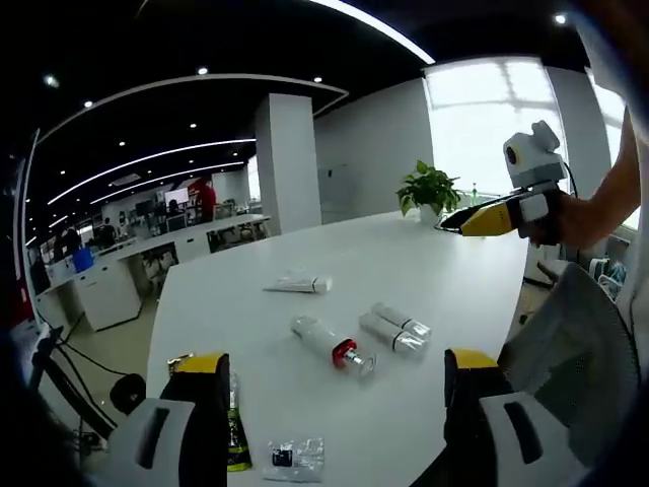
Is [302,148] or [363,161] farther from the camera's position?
[363,161]

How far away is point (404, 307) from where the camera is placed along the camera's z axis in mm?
416

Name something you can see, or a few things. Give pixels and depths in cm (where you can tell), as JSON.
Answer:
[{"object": "white tube", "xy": [297, 285], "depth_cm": 53.3}, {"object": "green printed packet", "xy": [235, 436]}, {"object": "red collar", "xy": [338, 358], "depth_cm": 27.4}, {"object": "small clear sachet", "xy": [294, 458]}]

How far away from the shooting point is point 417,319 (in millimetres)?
373

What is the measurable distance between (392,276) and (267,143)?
9.285ft

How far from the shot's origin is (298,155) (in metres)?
2.777

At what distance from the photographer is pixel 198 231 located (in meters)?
2.186

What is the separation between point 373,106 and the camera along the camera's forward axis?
265.4 cm

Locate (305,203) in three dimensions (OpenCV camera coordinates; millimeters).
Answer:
(-423, -780, 3043)

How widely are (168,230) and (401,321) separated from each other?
4130 millimetres

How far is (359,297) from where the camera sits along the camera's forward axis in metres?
0.475

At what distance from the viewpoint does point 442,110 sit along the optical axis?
1972 millimetres

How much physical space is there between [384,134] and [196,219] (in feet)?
12.061

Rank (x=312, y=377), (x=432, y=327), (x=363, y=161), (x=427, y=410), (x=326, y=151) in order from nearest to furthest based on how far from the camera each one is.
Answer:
(x=427, y=410) → (x=312, y=377) → (x=432, y=327) → (x=363, y=161) → (x=326, y=151)

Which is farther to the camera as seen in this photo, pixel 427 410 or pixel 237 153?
pixel 237 153

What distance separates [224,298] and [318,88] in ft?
11.175

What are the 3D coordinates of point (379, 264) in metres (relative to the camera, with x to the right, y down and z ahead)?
(0.139, 0.023, 0.655)

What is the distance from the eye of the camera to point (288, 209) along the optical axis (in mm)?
2892
